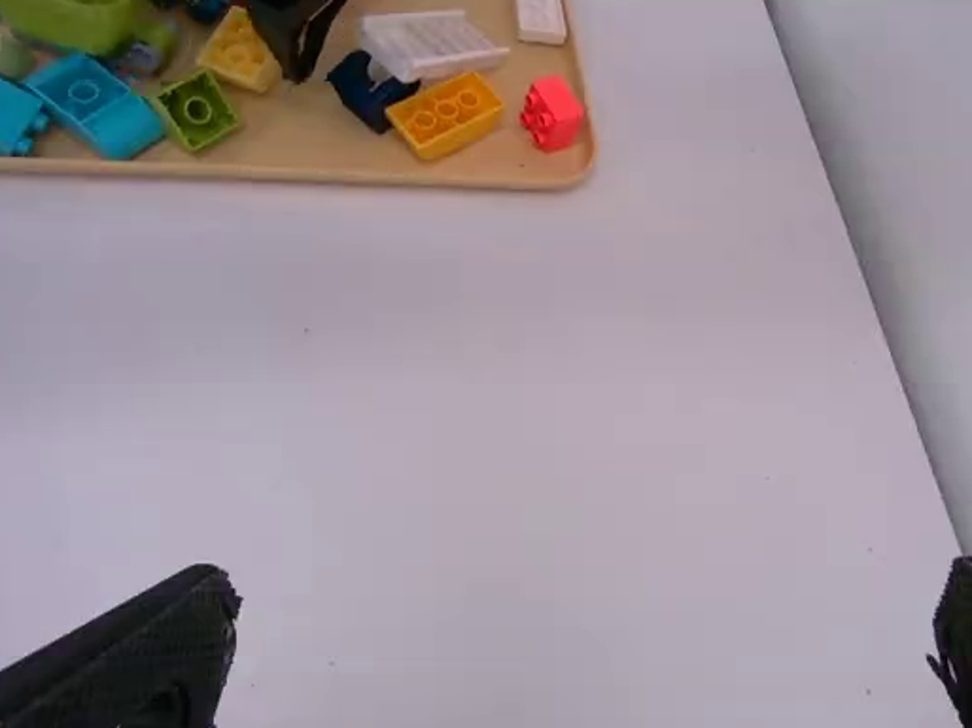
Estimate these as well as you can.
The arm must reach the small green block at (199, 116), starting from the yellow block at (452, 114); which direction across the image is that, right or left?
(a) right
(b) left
b
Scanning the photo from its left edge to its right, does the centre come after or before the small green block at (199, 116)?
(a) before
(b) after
b
